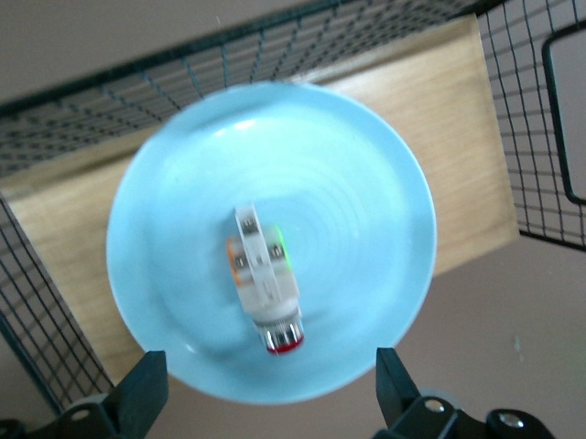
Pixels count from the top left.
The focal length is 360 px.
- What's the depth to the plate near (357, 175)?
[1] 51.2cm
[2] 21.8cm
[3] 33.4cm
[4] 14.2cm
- 2
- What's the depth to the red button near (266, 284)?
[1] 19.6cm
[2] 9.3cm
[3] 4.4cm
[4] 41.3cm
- 1
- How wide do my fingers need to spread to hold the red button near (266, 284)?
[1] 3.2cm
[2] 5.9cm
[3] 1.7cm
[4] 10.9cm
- 1
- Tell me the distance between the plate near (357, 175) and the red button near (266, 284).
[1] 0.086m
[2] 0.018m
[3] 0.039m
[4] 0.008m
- 1
